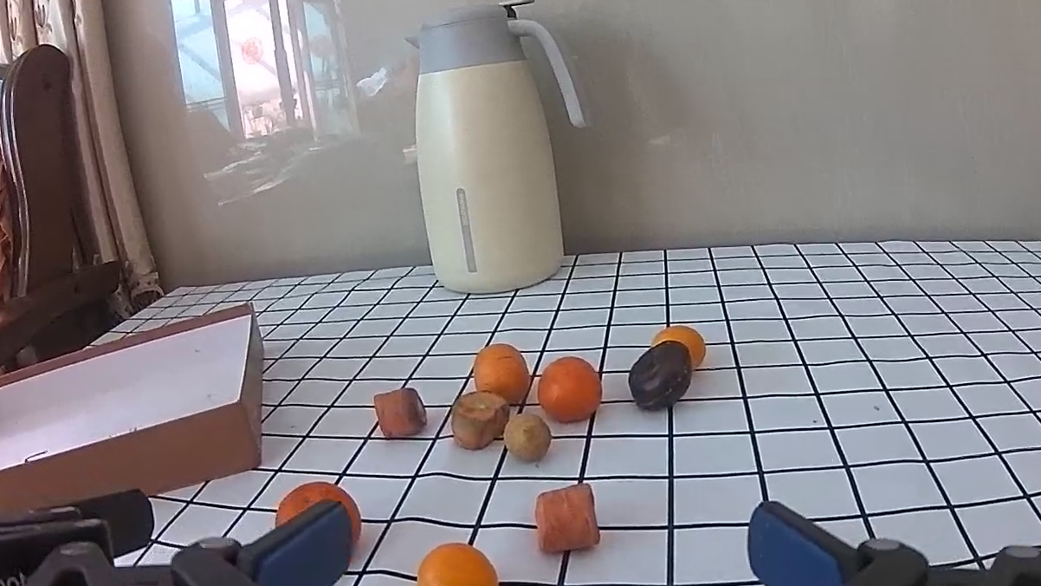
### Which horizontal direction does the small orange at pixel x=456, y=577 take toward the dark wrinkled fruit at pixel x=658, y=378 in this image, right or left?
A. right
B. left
A

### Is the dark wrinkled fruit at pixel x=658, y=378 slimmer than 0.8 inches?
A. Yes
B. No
B

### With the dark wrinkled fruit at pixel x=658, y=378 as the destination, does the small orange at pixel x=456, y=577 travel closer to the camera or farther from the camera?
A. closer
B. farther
B

